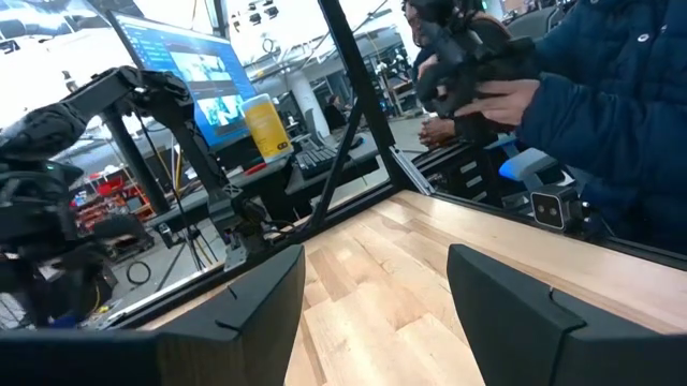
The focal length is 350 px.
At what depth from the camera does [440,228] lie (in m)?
0.56

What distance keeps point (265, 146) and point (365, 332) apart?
2.874 ft

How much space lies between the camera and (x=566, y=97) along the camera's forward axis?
0.39 m

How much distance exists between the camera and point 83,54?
3.52 meters

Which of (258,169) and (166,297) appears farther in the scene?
(258,169)

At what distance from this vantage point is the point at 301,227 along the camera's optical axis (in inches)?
31.50

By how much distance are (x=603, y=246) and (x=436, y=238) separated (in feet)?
0.71

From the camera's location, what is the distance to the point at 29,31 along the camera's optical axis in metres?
3.25

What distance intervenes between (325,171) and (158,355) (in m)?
1.05

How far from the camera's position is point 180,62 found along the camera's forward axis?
1082mm

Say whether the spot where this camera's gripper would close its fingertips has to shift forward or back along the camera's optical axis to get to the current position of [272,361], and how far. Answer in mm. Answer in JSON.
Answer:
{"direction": "back", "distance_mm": 35}

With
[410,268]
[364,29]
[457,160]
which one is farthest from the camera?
[364,29]

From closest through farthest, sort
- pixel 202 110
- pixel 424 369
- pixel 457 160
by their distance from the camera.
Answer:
pixel 424 369 < pixel 457 160 < pixel 202 110

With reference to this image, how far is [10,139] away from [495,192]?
904 mm

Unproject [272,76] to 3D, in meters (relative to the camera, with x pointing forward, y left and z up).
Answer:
(4.177, 0.895, 1.448)

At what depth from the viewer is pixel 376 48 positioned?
160.38 inches

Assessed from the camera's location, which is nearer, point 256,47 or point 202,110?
point 202,110

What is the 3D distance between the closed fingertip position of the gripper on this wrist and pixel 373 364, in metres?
0.28

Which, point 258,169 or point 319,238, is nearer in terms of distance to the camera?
point 319,238

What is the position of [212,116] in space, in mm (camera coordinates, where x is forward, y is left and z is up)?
(1102, 427, 256)

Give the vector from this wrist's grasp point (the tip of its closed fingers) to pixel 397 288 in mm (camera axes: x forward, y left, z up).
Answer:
(343, -57, -101)

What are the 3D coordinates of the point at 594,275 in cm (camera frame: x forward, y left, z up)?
(33.6, -24.2, -7.7)

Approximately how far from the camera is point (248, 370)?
6.1cm

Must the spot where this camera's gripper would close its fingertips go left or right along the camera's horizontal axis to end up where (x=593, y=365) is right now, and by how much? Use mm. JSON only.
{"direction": "right", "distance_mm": 27}

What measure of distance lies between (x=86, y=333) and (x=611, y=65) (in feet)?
1.87

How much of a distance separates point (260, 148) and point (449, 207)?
2.447 ft

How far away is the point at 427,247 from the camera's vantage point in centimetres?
52.4
